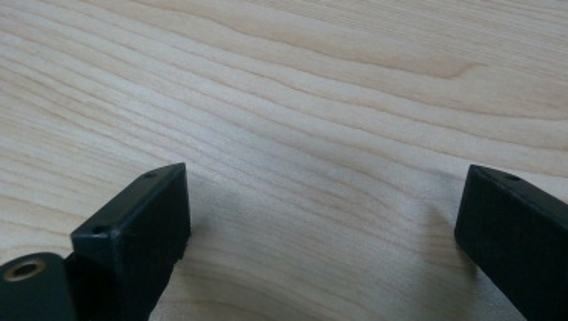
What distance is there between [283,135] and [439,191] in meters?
0.055

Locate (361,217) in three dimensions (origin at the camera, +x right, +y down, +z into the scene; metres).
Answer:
(0.025, 0.018, 0.106)

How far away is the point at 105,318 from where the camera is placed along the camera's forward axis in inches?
2.48

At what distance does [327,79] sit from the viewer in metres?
0.130

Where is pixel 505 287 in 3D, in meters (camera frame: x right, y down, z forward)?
(0.051, 0.029, 0.074)

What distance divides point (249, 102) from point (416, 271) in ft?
0.265

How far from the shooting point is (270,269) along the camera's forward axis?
0.099 m

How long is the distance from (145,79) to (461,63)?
12.6 centimetres

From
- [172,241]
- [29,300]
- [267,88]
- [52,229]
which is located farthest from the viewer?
[267,88]

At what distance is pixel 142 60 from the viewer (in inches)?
5.41

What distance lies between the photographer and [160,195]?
7.6 centimetres

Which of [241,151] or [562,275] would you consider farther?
[241,151]

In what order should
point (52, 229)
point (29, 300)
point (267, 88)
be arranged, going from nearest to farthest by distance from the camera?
point (29, 300), point (52, 229), point (267, 88)

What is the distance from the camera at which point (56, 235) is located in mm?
103

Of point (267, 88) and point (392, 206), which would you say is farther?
point (267, 88)

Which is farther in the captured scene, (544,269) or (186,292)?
(186,292)

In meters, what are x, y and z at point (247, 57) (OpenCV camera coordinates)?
(-0.015, -0.042, 0.137)

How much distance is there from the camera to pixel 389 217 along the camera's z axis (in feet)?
0.343

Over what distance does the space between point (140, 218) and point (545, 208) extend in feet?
0.268

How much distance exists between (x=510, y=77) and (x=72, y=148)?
0.166 m

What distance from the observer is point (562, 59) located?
13.3cm

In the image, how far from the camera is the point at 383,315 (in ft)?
0.301
